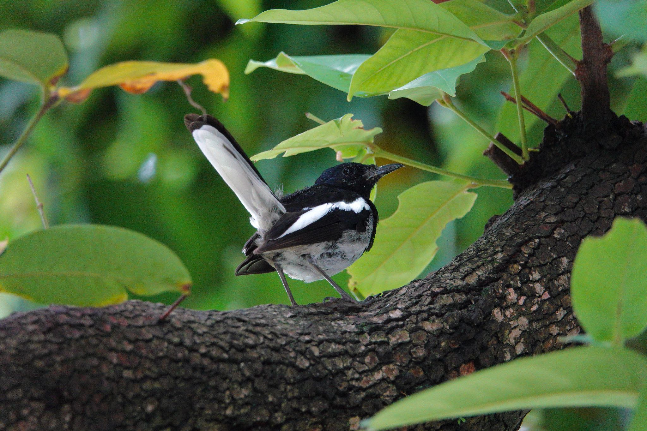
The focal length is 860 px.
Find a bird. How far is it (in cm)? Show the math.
Pixel: (297, 214)
Opposite edges: (184, 121), (361, 253)
Size in the image = √((361 − 184)² + (253 − 121)²) = 221 px
True size ≈ 13.9 cm
Depth = focal length × true size / size in the image = 860 × 13.9 / 221 = 54.1 cm
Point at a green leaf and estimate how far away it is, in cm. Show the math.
Pixel: (410, 61)
Opposite edges: (352, 79), (486, 46)
Size in the image = √((486 − 352)² + (79 − 46)²) = 138 px
True size ≈ 6.9 cm
Depth = focal length × true size / size in the image = 860 × 6.9 / 138 = 43.0 cm
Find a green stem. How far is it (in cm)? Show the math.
Pixel: (440, 170)
Opposite edges: (372, 150), (511, 188)
Size in the image = √((511 − 372)² + (188 − 150)²) = 144 px
True size ≈ 7.7 cm
Depth = focal length × true size / size in the image = 860 × 7.7 / 144 = 46.0 cm
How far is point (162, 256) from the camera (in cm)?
32.9
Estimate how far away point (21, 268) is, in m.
0.334
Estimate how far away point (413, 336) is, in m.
0.395
